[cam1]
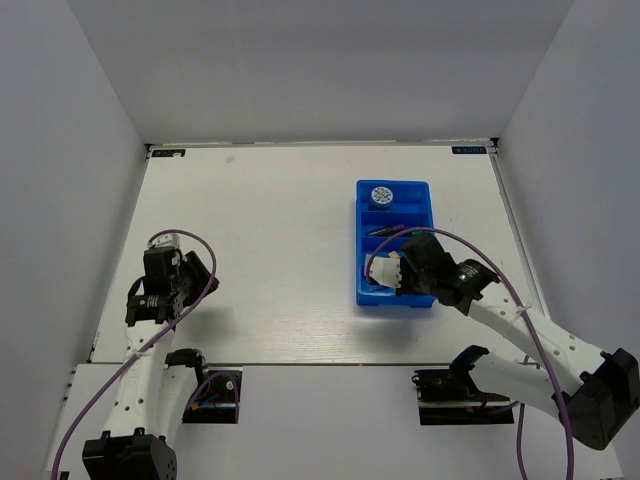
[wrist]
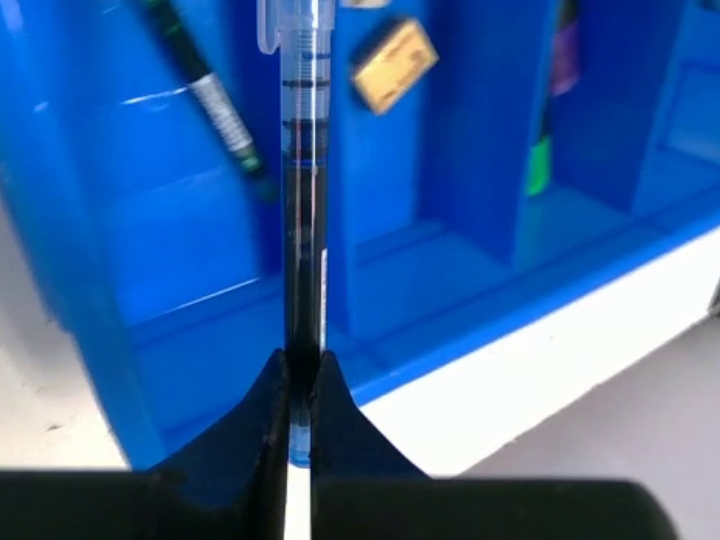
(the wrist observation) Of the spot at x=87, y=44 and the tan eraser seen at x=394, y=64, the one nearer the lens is the spot at x=87, y=44.
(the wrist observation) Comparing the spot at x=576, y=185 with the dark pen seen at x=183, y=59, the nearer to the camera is the dark pen seen at x=183, y=59.
